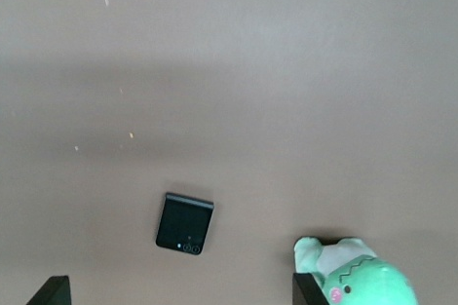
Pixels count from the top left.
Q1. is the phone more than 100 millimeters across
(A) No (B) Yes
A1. (A)

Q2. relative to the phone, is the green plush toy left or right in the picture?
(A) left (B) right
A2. (B)

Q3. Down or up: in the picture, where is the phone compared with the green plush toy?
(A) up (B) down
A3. (A)

